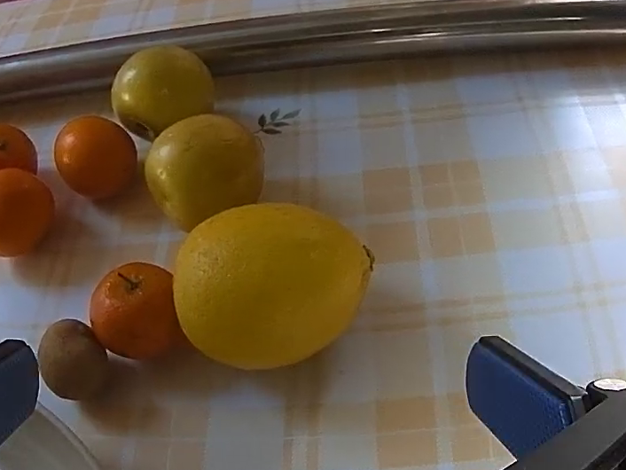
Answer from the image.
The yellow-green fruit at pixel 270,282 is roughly 5.9 centimeters across.
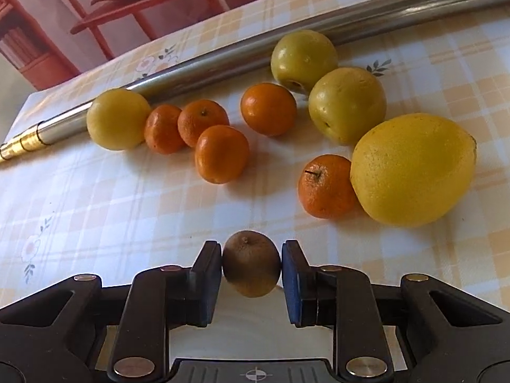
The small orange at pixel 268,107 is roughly 3.8 centimeters across.
